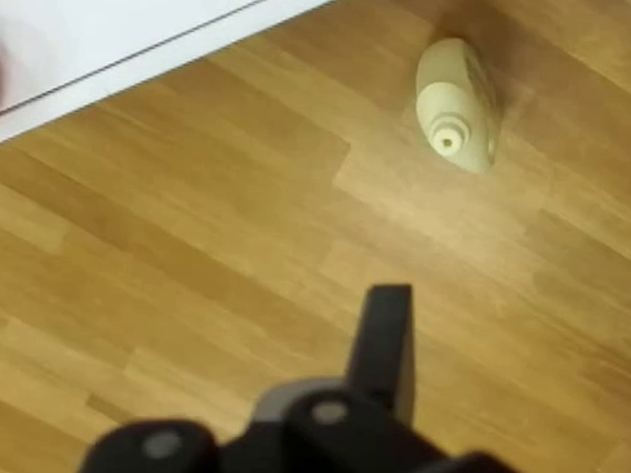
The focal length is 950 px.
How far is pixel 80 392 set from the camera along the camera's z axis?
2.127 feet

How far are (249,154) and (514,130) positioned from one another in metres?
0.148

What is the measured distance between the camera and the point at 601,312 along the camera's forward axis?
0.533m

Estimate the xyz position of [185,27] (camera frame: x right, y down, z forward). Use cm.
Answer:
(-5.2, -8.7, 40.6)

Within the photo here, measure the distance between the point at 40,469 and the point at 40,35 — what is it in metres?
0.365

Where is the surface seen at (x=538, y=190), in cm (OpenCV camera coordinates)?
(12.2, -2.5, 51.0)

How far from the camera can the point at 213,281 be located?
58.6 centimetres

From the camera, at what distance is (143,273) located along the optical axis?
23.44 inches

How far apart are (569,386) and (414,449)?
47.8cm

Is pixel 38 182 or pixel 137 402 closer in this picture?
pixel 38 182

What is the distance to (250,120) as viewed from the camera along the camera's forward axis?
1.753ft

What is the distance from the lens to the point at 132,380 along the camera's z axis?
2.081ft

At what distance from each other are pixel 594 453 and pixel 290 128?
0.897ft

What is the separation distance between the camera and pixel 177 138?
21.64 inches

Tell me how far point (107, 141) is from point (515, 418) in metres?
0.290

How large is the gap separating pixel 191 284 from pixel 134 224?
48 millimetres

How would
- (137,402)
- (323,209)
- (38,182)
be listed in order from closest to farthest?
1. (323,209)
2. (38,182)
3. (137,402)

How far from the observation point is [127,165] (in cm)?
56.5

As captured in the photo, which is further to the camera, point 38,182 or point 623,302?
point 38,182

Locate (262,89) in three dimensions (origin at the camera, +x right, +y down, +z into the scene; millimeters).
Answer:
(-27, -80, 524)

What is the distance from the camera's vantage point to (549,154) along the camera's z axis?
1.642 ft

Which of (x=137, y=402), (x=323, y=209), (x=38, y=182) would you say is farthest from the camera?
(x=137, y=402)

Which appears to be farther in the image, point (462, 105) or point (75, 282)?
point (75, 282)
